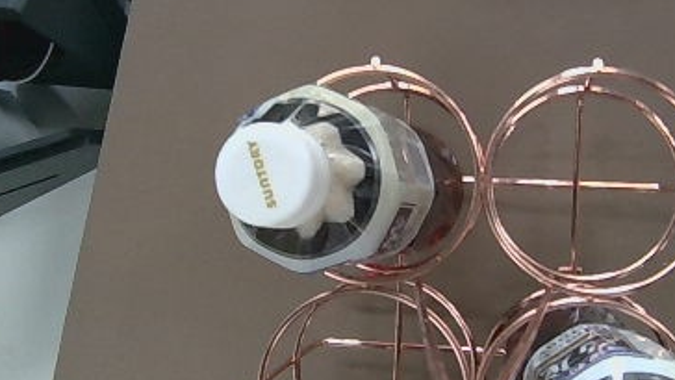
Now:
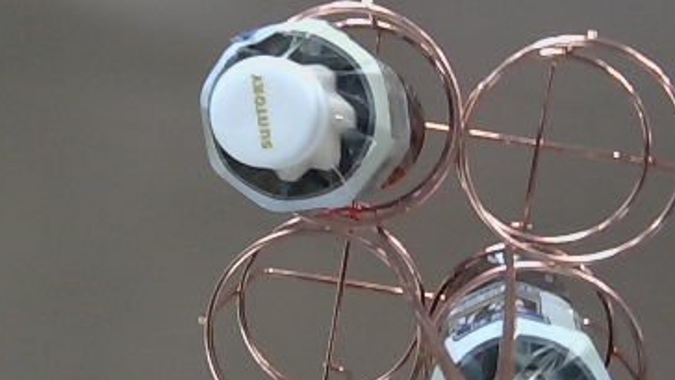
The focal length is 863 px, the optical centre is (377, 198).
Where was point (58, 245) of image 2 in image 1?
hidden
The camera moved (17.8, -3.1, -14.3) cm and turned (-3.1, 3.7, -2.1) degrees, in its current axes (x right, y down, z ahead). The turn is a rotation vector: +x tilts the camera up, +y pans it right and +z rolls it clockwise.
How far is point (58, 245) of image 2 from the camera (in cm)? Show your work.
In image 1: hidden, so can't triangulate
Depth by eye ≈ 61.0 cm
